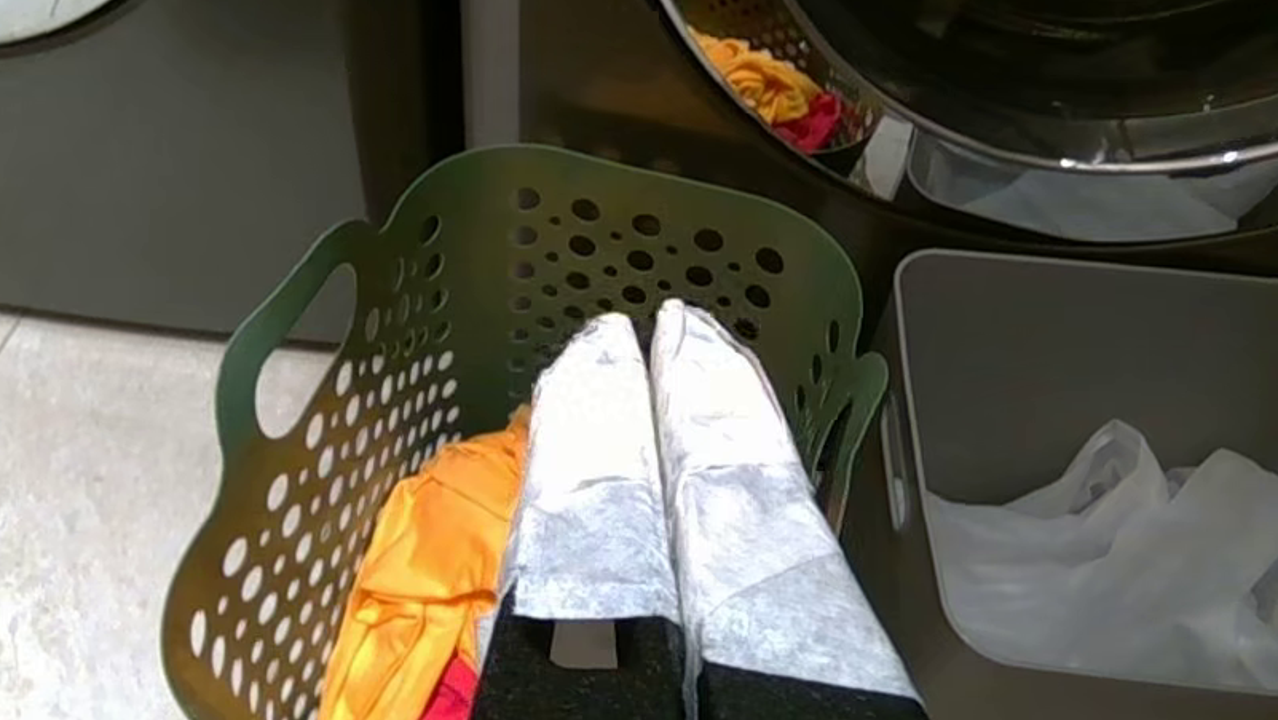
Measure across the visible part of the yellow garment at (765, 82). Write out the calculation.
Real span ≈ 7.7 cm
Edges: (701, 32), (805, 114)
Span in the image = √((805 - 701)² + (114 - 32)²) = 132 px
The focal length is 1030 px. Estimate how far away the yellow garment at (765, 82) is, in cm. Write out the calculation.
Distance = focal length × real span / span in the image = 1030 × 7.7 / 132 = 60.1 cm
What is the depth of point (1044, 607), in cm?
66.3
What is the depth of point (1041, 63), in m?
0.55
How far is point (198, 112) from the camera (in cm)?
70.6
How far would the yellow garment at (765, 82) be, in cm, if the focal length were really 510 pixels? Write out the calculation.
Distance = focal length × real span / span in the image = 510 × 7.7 / 132 = 29.8 cm
